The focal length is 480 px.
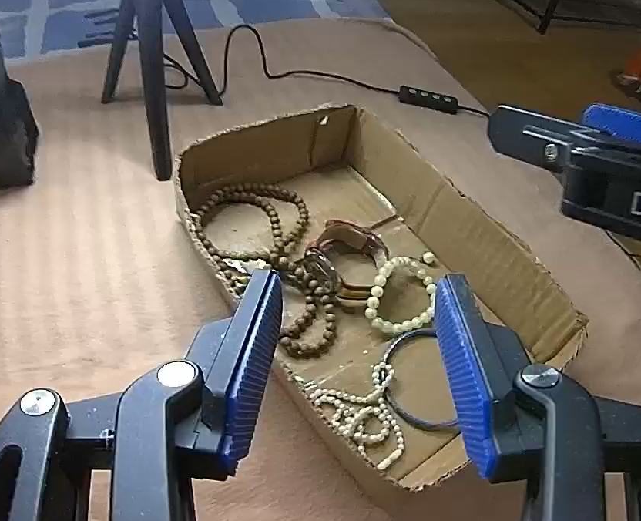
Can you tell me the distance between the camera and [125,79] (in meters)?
0.457

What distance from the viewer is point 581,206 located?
0.109 meters

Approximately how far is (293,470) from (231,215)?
192 mm

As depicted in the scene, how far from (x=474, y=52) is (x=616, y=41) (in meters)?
0.999

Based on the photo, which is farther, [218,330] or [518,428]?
[218,330]

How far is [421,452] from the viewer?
26.6 cm

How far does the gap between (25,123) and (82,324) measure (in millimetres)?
185

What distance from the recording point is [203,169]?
33.2cm

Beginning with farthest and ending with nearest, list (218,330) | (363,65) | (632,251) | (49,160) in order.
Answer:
(632,251) → (363,65) → (49,160) → (218,330)

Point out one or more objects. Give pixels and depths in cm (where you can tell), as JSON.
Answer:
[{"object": "shallow cardboard box", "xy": [472, 236], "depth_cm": 33.1}, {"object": "cream bead bracelet", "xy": [401, 291]}]

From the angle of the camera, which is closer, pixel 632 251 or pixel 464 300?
pixel 464 300

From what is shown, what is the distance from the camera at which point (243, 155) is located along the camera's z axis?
348 millimetres

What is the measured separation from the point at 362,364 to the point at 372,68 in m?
0.386

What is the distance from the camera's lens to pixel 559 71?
1.363 meters

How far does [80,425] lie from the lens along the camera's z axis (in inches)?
3.04

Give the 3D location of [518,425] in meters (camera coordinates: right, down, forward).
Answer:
(0.034, 0.031, 0.077)

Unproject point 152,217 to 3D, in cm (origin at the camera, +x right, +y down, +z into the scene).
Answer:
(-13.0, -2.9, 35.3)

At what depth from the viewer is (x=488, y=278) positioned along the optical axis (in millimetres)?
331
